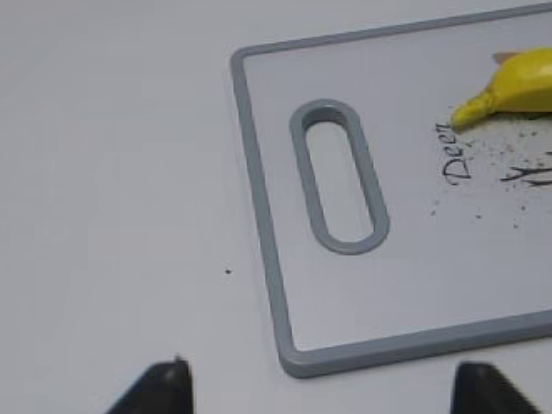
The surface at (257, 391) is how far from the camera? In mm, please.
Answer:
369 millimetres.
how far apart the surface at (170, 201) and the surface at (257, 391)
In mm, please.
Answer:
122 millimetres.
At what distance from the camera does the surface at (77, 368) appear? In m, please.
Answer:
0.382 metres.
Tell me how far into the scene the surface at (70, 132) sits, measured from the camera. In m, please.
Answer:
0.477 metres.
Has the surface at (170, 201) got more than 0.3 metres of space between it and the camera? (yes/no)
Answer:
Yes.
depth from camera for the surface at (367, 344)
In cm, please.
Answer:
37.1 centimetres.
